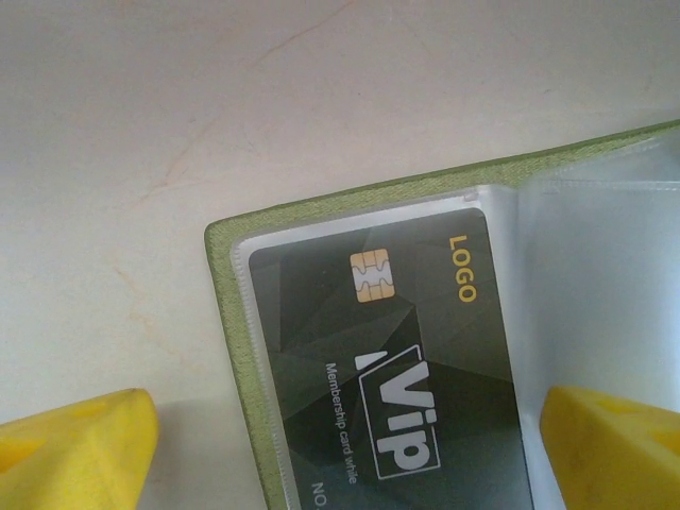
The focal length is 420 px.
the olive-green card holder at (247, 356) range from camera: 10.3 cm
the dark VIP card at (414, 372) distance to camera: 10.0 cm
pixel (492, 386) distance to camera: 10.1 cm
